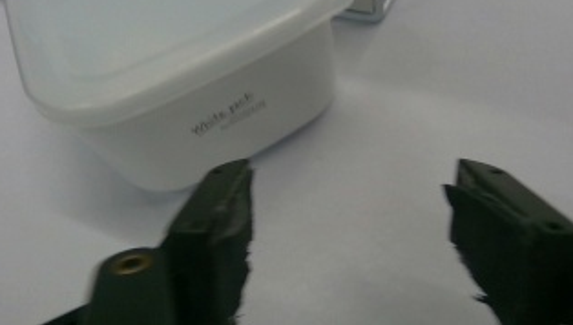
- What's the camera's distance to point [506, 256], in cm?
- 7.2 centimetres
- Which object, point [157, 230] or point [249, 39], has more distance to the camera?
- point [157, 230]
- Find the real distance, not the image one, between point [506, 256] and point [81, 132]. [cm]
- 13.2 centimetres
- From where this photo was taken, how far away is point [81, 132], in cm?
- 13.9 centimetres
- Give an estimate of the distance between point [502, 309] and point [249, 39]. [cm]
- 10.5 centimetres
